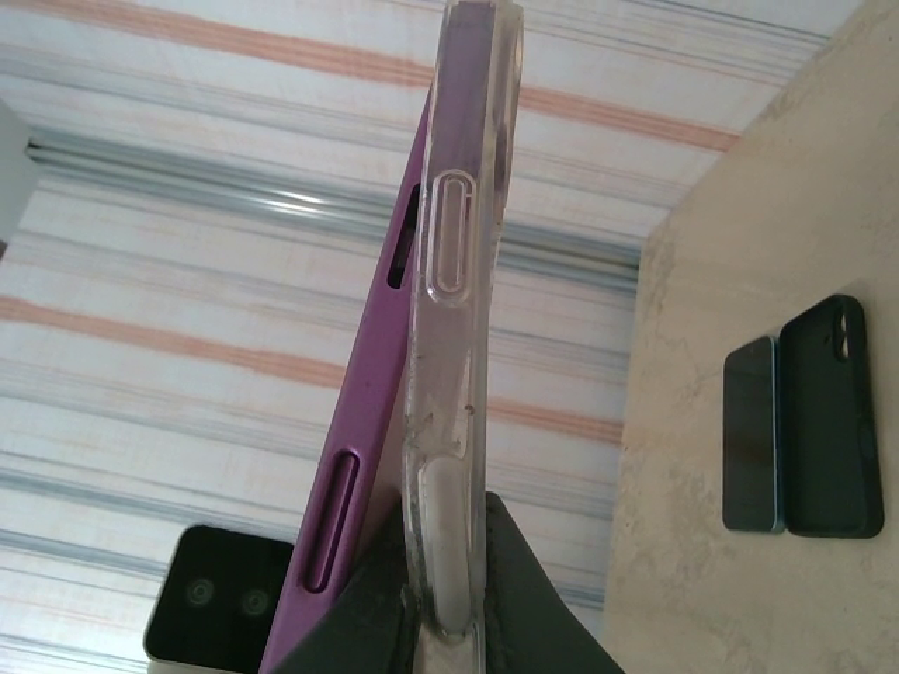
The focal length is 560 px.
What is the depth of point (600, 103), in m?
0.561
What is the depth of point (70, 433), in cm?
75.5
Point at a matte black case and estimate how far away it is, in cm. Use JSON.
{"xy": [832, 417], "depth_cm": 34.6}
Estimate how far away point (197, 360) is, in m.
0.792
